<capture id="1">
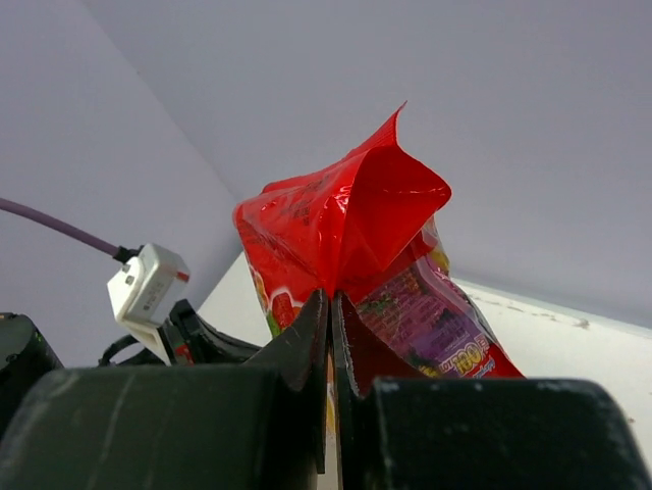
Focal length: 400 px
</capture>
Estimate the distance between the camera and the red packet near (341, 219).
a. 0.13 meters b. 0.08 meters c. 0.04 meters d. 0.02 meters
a

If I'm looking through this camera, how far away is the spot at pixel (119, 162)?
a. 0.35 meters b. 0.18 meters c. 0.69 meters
c

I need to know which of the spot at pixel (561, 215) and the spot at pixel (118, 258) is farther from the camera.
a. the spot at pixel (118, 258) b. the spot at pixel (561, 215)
b

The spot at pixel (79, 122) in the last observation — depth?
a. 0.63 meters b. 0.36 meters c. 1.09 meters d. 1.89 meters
a

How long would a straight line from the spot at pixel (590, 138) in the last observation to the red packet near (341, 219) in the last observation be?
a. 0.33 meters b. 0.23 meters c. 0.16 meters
a

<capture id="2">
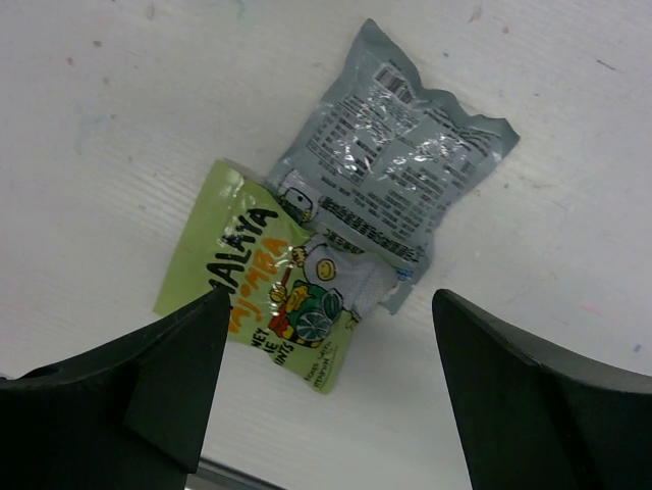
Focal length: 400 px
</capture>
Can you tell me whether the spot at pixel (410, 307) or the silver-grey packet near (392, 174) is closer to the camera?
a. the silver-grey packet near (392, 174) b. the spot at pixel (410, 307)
a

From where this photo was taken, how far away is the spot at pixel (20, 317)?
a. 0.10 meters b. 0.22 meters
b

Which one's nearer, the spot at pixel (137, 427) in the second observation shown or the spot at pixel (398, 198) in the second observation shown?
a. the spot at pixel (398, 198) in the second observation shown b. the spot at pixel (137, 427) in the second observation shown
b

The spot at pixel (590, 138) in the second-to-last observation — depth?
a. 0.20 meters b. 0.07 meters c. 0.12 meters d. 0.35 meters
d

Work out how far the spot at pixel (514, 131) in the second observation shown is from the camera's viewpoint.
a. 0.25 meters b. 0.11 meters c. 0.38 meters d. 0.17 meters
d

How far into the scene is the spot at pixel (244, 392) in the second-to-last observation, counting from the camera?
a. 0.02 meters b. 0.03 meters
b

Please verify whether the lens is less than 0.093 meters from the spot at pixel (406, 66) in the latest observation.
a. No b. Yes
a

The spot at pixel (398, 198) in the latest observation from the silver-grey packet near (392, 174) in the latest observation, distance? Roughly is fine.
0.01 meters.

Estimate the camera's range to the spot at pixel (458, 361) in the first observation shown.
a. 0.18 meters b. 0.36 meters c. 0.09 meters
a

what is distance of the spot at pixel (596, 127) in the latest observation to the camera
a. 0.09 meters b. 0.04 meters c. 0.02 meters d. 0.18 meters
d

